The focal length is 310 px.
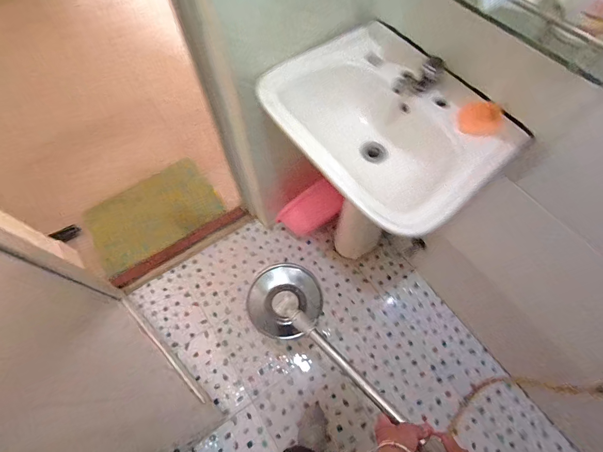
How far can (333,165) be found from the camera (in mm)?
559

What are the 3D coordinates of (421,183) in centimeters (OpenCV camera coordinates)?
(26.7, -9.4, 68.5)

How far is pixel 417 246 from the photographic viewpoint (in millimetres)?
1130

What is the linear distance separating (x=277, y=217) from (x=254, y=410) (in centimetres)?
69.5

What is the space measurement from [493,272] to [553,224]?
255 millimetres

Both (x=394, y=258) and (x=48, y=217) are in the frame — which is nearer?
(x=394, y=258)

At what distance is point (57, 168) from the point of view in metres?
1.678

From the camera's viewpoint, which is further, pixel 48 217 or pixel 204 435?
pixel 48 217

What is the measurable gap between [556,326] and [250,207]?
106.5 cm

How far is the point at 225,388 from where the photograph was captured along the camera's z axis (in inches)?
43.14

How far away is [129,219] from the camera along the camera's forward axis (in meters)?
1.360

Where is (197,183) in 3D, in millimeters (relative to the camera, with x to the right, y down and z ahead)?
(-488, -200, 1437)

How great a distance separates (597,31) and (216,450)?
1.336 metres

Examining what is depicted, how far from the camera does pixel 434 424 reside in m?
1.046

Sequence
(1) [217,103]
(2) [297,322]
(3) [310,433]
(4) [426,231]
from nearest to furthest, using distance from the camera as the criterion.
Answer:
1. (4) [426,231]
2. (2) [297,322]
3. (1) [217,103]
4. (3) [310,433]

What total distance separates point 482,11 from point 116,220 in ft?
4.728

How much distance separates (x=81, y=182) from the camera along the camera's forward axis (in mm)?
1701

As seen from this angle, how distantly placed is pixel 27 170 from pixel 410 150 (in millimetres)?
1920

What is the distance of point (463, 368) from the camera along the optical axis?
3.667ft

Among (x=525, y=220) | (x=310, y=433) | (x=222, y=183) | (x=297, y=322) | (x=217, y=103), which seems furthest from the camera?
(x=222, y=183)

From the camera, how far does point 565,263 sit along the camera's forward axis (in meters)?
0.699

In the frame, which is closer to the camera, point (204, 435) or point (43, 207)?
point (204, 435)

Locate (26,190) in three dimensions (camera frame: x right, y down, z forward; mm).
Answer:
(-1443, -188, 1609)
